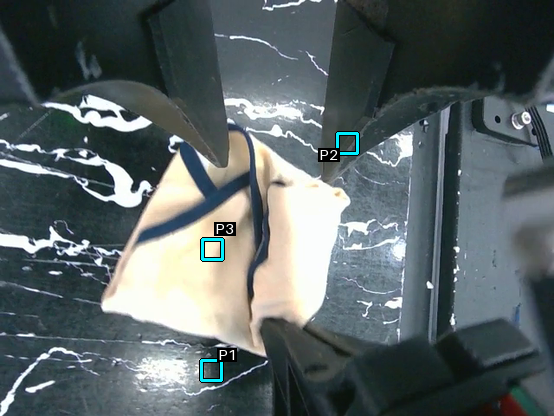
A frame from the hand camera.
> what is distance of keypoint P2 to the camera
Looking through the camera, keypoint P2 is about 4.3 in away.
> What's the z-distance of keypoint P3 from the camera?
Keypoint P3 is at a depth of 7.1 in.
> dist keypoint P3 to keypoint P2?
Keypoint P3 and keypoint P2 are 4.0 in apart.
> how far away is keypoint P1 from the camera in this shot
Keypoint P1 has a depth from the camera of 7.1 in.
